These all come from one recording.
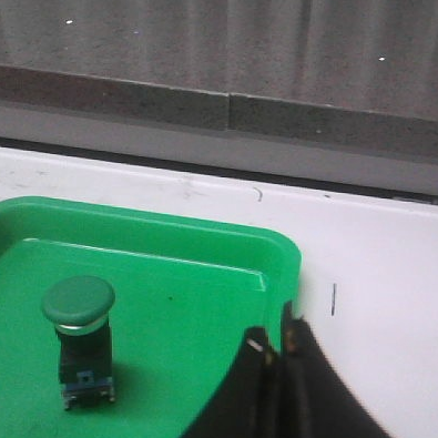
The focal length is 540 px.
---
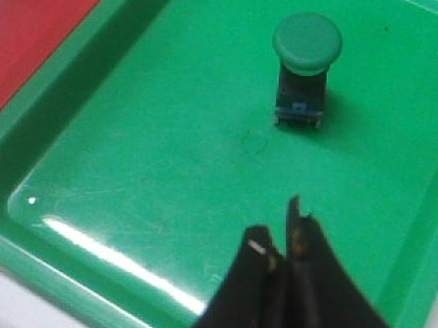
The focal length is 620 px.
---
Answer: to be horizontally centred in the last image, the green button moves left.
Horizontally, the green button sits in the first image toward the left.
